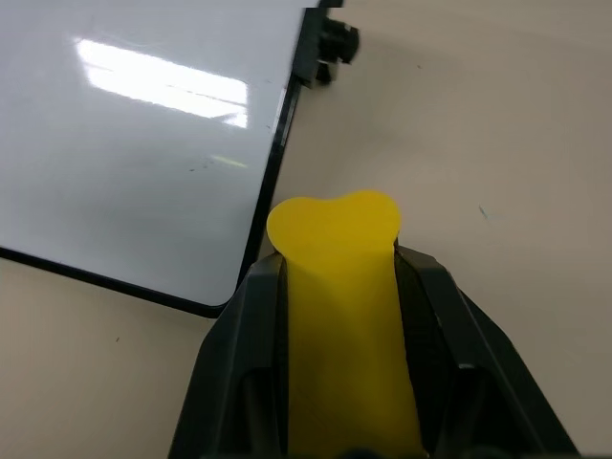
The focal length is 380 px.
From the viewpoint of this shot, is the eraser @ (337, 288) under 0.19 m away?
yes

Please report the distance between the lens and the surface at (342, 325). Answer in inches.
3 in.

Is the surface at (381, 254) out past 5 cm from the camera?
yes

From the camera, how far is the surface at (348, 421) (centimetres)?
It's about 8 cm away.

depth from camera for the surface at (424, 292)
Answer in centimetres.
Its depth is about 7 cm.

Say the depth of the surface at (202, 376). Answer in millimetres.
Estimated at 62 mm.

